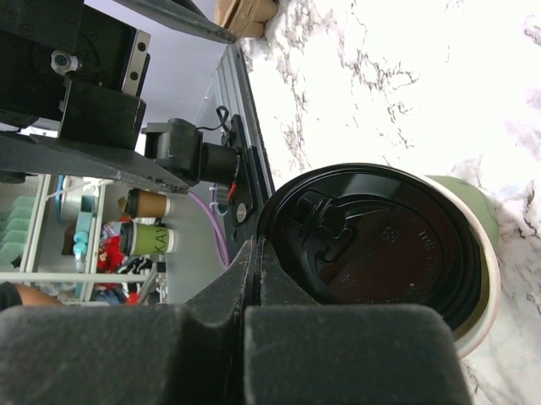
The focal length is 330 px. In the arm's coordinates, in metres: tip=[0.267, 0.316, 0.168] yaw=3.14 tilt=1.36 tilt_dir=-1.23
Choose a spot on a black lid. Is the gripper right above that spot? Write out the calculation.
Black lid: at (363, 234)
Where the gripper would land: (330, 254)
Offset right in the picture ≈ 0.012 m
Offset up in the picture ≈ 0.010 m
Picture right, in the arm's axes = (cos(yaw), sin(yaw)) = (cos(3.14), sin(3.14)) = (-1.000, 0.002)
Picture up, in the arm's axes = (-sin(yaw), cos(yaw)) = (-0.002, -1.000)
Move = offset right · picture right + offset up · picture up = 0.012 · (-1.000, 0.002) + 0.010 · (-0.002, -1.000) = (-0.012, -0.010) m
Goal = tip + move = (0.267, 0.316) + (-0.012, -0.010) = (0.255, 0.306) m
Length of the move = √((-0.012)² + (-0.010)²) = 0.016 m
Lined up (within 0.02 m)? 0.016 < 0.02, so yes
